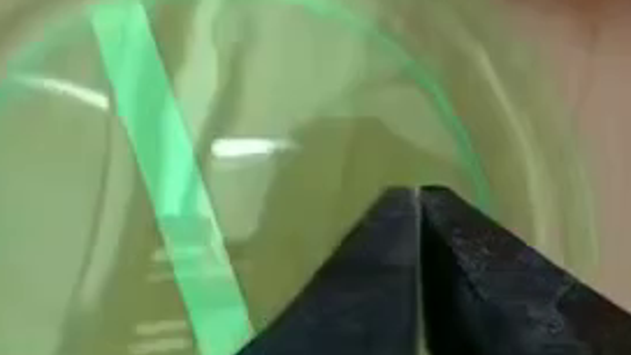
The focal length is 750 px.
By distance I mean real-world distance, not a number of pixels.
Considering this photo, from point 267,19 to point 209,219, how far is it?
1.72 inches

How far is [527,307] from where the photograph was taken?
0.226 feet

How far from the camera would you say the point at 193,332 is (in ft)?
0.522

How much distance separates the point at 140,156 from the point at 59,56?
27 mm

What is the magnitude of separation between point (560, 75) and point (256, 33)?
0.215 ft

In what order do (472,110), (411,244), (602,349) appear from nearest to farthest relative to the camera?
(602,349) < (411,244) < (472,110)

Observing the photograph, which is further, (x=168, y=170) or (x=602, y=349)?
(x=168, y=170)

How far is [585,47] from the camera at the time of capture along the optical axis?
0.518 feet

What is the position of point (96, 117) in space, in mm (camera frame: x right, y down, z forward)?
(-46, -13, 159)

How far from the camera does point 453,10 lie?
0.518 feet

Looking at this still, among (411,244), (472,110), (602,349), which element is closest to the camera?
(602,349)

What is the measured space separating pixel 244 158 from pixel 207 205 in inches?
0.48

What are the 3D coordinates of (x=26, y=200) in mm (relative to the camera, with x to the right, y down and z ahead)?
(-60, 4, 159)

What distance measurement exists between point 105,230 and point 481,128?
0.081m

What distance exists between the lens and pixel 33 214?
0.523 ft

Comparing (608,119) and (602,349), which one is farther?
(608,119)

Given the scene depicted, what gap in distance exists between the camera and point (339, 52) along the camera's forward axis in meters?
0.158

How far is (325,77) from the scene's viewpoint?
0.520ft

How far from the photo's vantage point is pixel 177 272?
0.522ft

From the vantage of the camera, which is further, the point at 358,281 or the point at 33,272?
the point at 33,272

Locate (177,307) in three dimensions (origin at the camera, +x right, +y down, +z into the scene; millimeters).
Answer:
(-28, 26, 159)

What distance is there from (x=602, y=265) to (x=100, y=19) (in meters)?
0.118

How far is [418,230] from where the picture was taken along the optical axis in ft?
0.291
